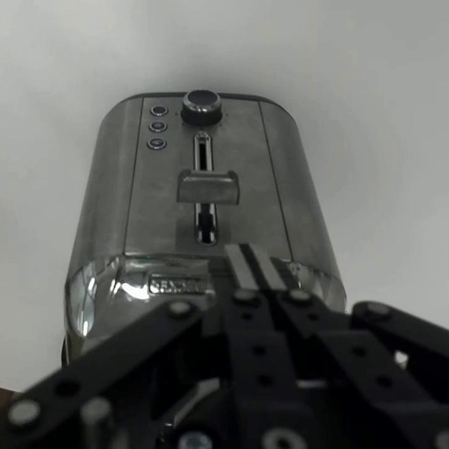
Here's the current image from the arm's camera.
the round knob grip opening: 0.9 inches.
